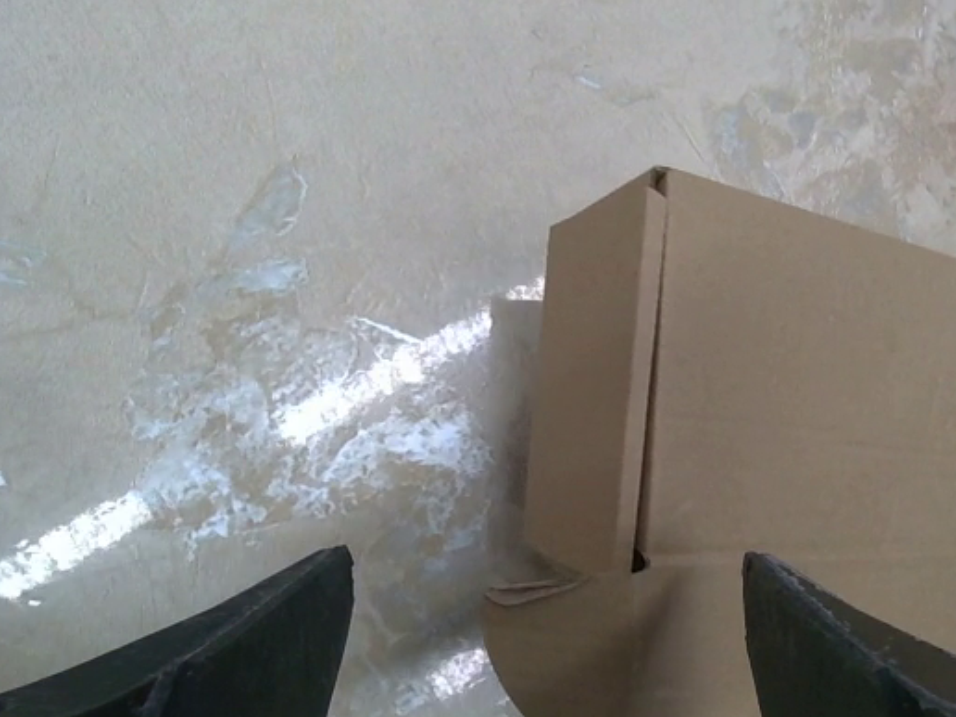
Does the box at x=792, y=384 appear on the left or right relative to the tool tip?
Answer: Right
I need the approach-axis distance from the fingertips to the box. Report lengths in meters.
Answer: 0.055 m
